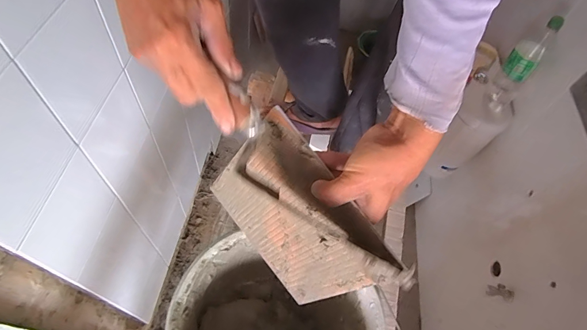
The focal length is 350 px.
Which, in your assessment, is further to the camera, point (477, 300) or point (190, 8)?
point (477, 300)

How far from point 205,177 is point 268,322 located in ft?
3.90

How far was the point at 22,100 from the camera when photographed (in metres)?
0.48

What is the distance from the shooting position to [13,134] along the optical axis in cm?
47.5

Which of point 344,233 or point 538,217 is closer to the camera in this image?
point 344,233

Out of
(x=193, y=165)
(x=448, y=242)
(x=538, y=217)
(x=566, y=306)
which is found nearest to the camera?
(x=566, y=306)

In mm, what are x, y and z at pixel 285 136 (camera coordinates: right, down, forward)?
(-7, -27, 336)

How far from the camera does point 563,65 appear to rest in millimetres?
838

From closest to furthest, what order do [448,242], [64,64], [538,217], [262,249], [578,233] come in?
[262,249]
[64,64]
[578,233]
[538,217]
[448,242]

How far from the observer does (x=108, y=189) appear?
0.76 meters

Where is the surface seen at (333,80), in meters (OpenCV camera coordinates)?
(0.078, -0.166, 0.682)

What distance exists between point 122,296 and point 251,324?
0.57 meters

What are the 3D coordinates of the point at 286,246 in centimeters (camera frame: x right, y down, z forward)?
(-0.9, 9.8, 42.1)

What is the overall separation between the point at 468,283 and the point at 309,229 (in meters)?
0.92

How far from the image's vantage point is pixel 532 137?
3.095 feet

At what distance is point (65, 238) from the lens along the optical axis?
2.085 feet

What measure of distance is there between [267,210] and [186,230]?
1176 mm

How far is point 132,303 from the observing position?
100.9cm

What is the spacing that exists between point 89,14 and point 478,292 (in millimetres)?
1178

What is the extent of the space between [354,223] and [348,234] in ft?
0.04

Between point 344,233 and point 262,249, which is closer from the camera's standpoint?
point 344,233

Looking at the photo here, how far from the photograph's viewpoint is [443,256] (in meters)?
1.17

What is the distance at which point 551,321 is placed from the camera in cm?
79.0
